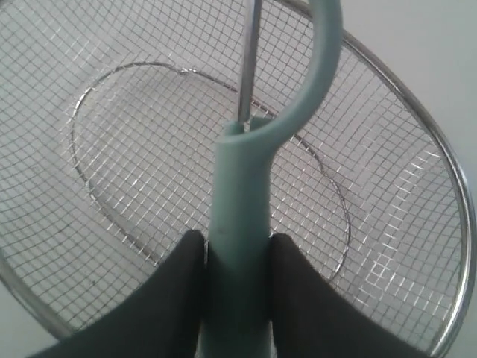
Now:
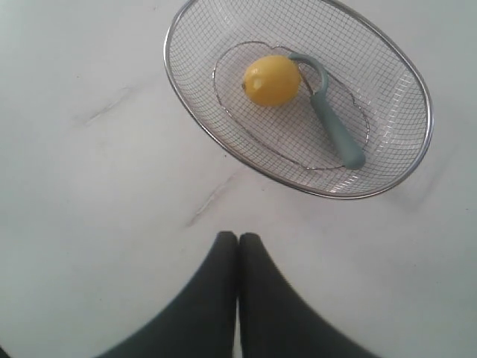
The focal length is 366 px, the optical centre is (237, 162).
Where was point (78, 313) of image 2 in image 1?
out of view
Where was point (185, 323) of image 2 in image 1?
on the gripper
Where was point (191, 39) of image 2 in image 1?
[15, 62]
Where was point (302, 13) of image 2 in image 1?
[226, 14]
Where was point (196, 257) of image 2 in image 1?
out of view
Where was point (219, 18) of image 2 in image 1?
[75, 20]
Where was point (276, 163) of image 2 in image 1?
hidden
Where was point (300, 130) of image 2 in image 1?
hidden
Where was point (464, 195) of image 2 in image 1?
out of view
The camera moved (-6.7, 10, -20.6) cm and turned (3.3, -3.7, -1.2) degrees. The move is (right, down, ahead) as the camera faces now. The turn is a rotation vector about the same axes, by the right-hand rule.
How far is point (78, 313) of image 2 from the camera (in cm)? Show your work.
Match in image 1: out of view, so can't triangulate
Estimated depth ≈ 39.7 cm
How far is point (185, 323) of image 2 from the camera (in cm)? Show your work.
Match in image 1: it moves with the camera, so can't triangulate
Estimated depth ≈ 7.0 cm
